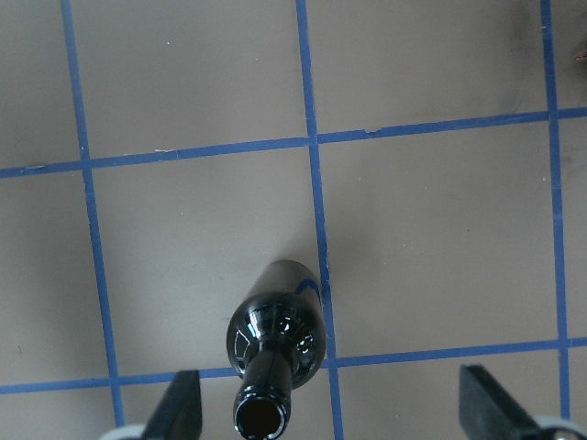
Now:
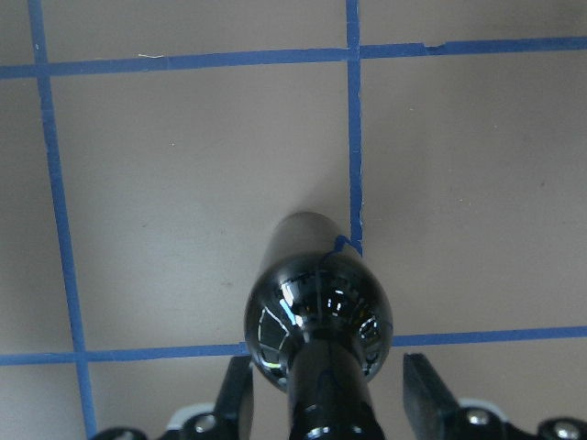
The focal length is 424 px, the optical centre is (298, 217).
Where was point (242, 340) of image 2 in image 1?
hidden
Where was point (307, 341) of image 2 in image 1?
[260, 349]
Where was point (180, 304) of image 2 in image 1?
[190, 336]
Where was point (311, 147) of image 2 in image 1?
[285, 210]
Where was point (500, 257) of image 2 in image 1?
[440, 288]
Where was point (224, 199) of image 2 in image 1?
[221, 253]
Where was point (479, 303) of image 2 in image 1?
[427, 327]
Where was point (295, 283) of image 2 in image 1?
[259, 312]
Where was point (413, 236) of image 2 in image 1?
[369, 275]
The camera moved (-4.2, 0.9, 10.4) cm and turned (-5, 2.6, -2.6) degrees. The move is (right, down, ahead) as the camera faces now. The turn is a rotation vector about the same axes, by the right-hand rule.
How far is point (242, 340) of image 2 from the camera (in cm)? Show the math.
Match in image 1: hidden, so can't triangulate
Depth ~ 36.6 cm
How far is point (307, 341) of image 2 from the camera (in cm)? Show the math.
Match in image 1: (260, 349)
Lens distortion: small
Without the rotation = (260, 349) rotated by (5, -2.6, 2.6) degrees = (237, 308)
Parallax in x = 237 - 307 = -70 px
Pixels from centre = 237 - 298 = -61 px
Depth = (focal length * move right - pixels from centre * move ahead) / parallax = (424 * (-4.2) - (-61) * 10.4) / (-70) = (-1780.8 - (-634.4)) / (-70) = -1146.4 / (-70) = 16.4 cm
